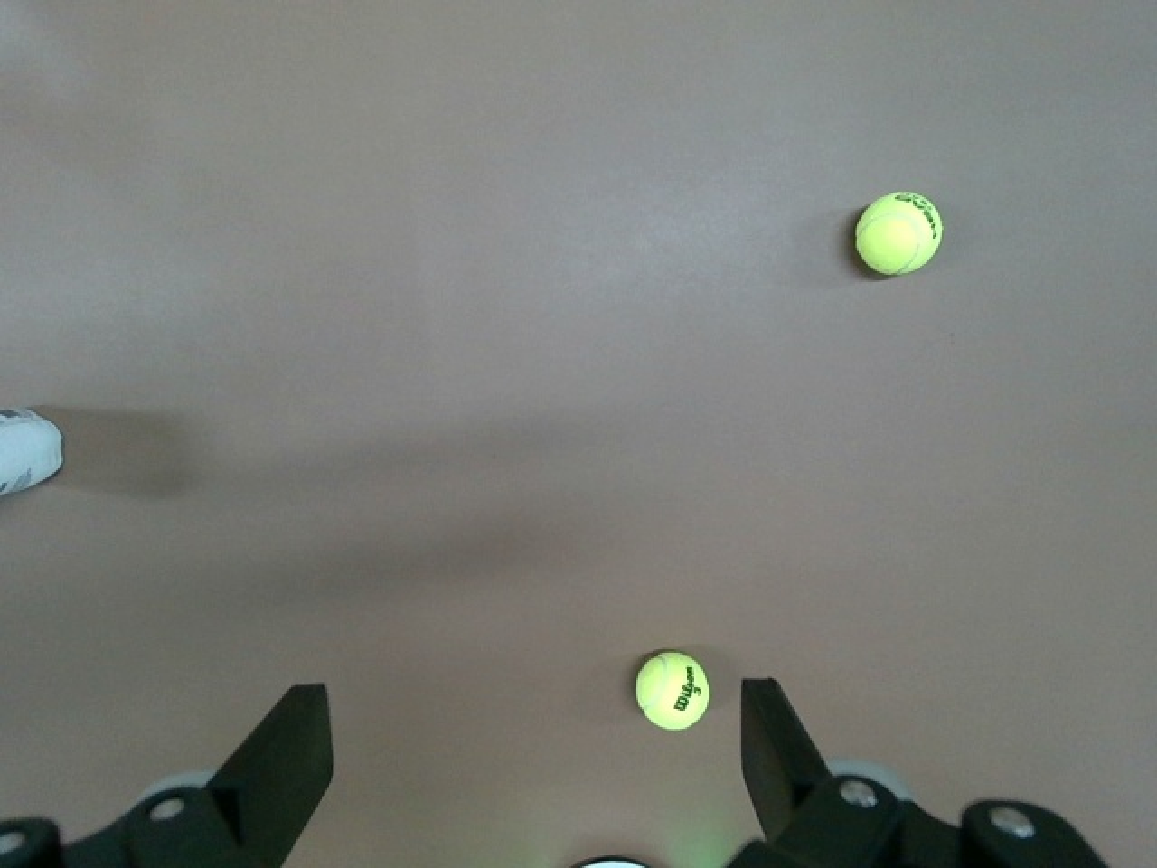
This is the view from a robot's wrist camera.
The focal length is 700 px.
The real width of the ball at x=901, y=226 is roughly 6.9 centimetres.
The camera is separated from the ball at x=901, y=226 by 56.9 centimetres.
